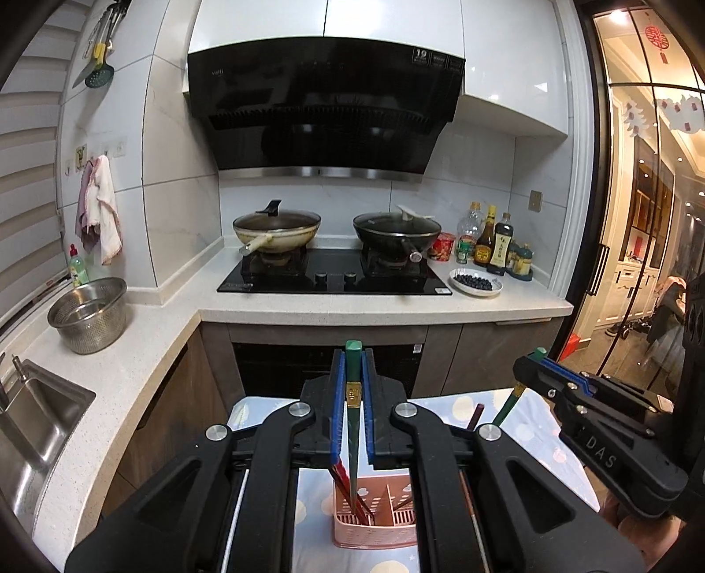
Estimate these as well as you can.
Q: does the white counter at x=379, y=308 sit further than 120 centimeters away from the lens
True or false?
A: false
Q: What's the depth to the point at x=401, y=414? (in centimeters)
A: About 7.5 centimeters.
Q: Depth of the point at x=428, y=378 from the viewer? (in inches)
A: About 34.4 inches from the camera.
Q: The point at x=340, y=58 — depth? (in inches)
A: That's 23.3 inches.
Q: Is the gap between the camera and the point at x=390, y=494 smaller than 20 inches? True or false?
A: true
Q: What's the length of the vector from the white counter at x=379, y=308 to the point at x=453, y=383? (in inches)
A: About 17.4 inches, straight-line.
